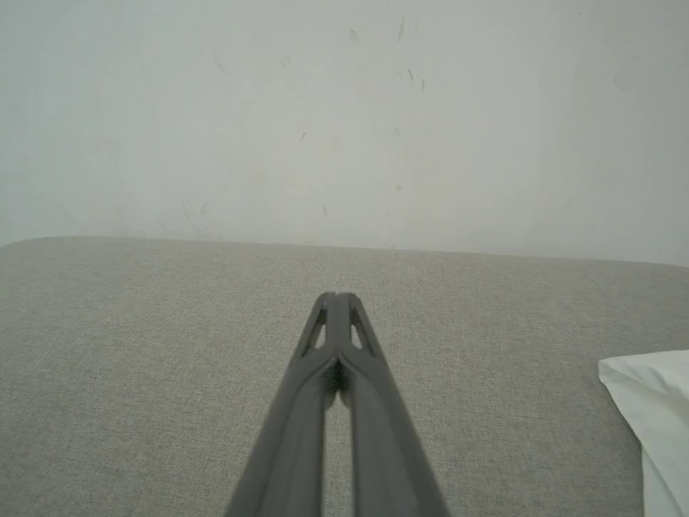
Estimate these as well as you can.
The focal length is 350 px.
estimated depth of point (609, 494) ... 19.9 centimeters
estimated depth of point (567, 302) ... 36.3 centimeters
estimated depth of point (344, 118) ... 53.1 centimeters
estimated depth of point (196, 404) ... 24.9 centimeters
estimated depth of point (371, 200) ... 59.6 centimeters
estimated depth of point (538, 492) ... 20.2 centimeters
